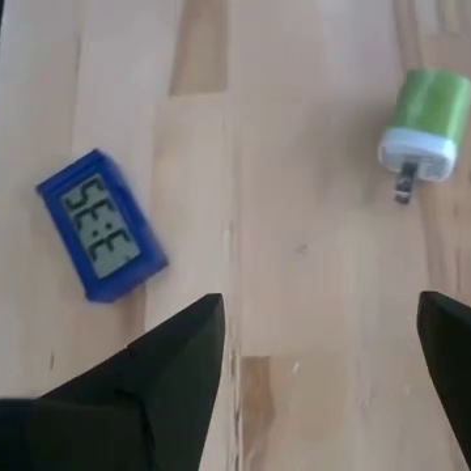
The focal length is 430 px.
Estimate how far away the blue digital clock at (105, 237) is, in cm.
20.4
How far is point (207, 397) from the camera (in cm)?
8.9
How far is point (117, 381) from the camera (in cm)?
6.2
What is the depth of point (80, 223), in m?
0.191
